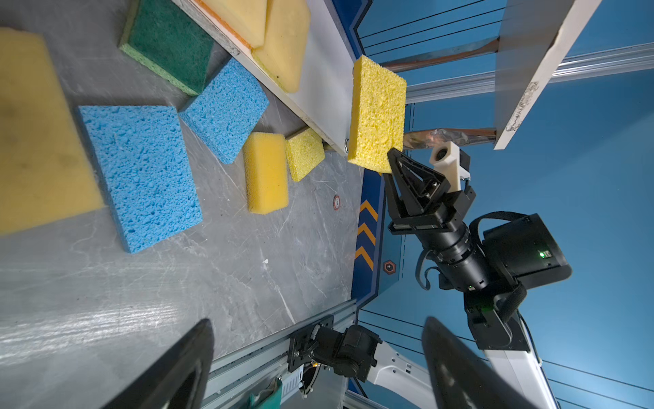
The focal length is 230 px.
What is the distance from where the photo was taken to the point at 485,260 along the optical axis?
0.293 meters

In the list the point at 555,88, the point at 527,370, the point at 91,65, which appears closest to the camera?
the point at 91,65

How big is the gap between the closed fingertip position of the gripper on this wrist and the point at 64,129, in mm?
217

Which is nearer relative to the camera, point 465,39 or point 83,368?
point 83,368

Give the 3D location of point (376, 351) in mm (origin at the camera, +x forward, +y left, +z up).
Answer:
(463, -118, -285)

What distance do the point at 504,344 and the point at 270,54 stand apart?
1.389ft

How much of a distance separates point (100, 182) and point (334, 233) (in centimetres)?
50.5

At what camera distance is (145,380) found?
6.3 cm

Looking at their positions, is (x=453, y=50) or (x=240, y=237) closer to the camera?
(x=240, y=237)

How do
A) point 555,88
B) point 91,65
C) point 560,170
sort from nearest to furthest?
1. point 91,65
2. point 560,170
3. point 555,88

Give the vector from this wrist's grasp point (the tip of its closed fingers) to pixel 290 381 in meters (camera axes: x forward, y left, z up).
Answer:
(0.378, 0.057, -0.298)

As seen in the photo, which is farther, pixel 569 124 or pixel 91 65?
pixel 569 124

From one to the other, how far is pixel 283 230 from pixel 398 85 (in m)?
0.288

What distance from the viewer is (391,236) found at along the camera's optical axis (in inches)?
32.14

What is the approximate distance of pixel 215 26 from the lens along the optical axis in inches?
8.53

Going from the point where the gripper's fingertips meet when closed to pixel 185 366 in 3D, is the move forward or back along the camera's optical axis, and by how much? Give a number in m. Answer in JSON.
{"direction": "back", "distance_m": 0.021}

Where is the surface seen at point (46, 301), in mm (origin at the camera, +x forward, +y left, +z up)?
(174, 208, -72)

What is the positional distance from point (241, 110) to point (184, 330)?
26.5cm

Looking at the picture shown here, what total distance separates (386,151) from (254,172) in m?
0.184

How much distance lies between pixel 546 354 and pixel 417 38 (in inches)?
34.18

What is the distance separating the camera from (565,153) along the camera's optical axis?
643mm

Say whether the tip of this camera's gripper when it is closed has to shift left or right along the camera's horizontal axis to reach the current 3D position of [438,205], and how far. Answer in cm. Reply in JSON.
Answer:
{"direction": "right", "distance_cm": 13.9}

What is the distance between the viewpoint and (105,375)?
207mm

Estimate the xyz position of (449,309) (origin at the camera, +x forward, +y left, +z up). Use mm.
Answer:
(698, -401, -311)

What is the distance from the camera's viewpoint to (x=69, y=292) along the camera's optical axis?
0.185 m

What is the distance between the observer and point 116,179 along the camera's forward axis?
0.196 meters

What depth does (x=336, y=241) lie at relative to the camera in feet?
2.128
